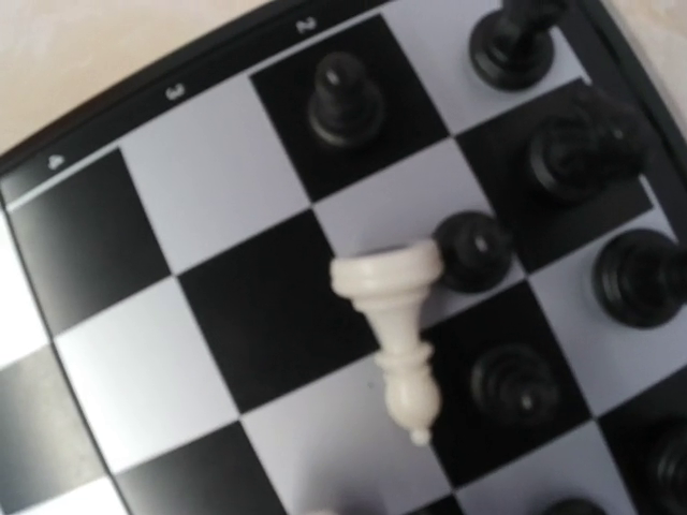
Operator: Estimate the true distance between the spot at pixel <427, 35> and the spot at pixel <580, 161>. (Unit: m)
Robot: 0.042
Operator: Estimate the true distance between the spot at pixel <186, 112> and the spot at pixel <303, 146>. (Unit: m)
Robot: 0.027
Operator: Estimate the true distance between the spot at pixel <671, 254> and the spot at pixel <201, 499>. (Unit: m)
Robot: 0.101
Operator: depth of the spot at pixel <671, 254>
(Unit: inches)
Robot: 3.3
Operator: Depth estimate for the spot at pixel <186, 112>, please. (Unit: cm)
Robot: 11.3
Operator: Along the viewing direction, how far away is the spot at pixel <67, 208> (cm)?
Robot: 11.3
